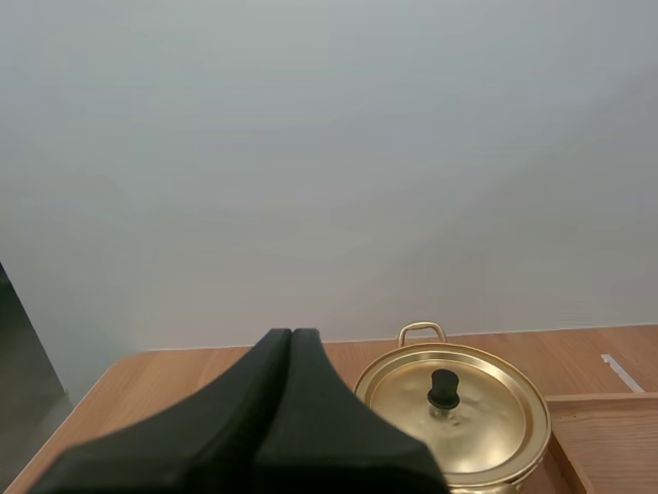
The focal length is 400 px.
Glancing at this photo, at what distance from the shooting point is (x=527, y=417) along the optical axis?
335mm

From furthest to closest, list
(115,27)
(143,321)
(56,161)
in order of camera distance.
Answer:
1. (143,321)
2. (56,161)
3. (115,27)

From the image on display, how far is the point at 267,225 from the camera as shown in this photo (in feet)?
1.675

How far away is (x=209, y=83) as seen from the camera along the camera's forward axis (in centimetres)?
44.4

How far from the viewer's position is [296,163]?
479mm

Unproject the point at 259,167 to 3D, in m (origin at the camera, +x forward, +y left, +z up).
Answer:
(0.482, 0.092, 0.095)

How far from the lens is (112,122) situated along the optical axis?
461 millimetres

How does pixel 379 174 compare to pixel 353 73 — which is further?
pixel 379 174

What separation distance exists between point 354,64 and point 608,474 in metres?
0.463

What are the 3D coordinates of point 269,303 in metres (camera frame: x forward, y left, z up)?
(0.555, 0.092, -0.079)

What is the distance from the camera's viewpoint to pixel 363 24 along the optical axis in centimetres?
42.0

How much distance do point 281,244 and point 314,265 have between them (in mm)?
51

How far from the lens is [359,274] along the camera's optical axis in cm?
53.4

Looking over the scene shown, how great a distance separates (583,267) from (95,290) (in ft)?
2.173

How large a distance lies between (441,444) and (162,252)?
40.6cm

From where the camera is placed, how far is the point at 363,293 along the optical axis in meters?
0.545

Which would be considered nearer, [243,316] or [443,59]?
[443,59]
